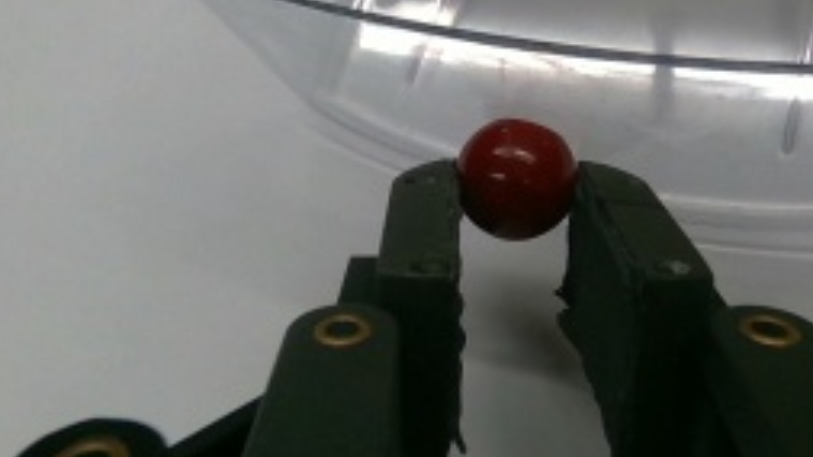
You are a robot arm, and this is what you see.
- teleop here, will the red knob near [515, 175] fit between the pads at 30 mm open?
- yes
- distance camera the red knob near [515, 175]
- 9.4 cm
